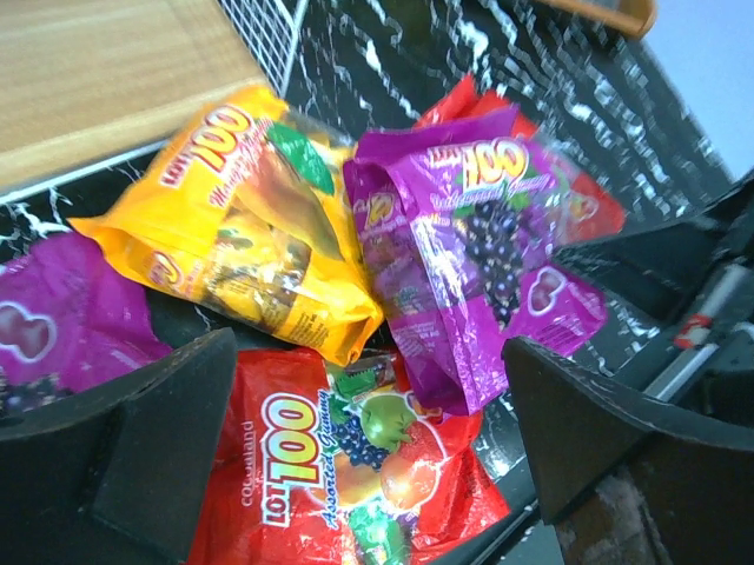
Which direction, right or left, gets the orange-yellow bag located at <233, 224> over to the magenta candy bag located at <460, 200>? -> right
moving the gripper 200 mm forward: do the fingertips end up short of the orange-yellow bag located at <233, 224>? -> no
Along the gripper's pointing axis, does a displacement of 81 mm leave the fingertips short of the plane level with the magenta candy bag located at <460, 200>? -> yes
